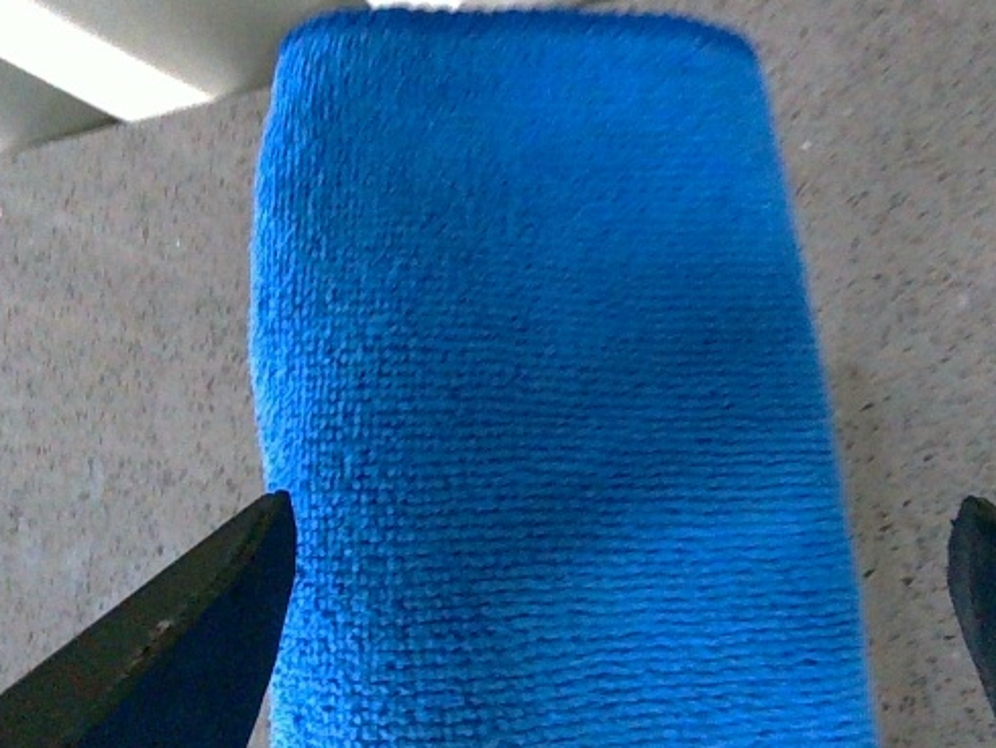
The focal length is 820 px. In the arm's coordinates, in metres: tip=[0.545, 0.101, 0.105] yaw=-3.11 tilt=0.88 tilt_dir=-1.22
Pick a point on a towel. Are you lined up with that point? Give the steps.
Towel: at (542, 467)
Spot straight below the gripper: (667, 548)
Gap right in the picture ≈ -0.019 m
Gap up in the picture ≈ 0.013 m
Picture right, in the arm's axes = (cos(yaw), sin(yaw)) = (cos(-3.11), sin(-3.11)) = (-1.000, -0.032)
Picture up, in the arm's axes = (-sin(yaw), cos(yaw)) = (0.032, -1.000)
Move = gap right × picture right + gap up × picture up = -0.019 × (-1.000, -0.032) + 0.013 × (0.032, -1.000) = (0.019, -0.012) m
New position = tip + move = (0.545, 0.101) + (0.019, -0.012) = (0.564, 0.089) m
Distance to move = √(0.019² + (-0.012)²) = 0.022 m
Lined up (within 0.02 m)? 0.022 ≥ 0.02, so no
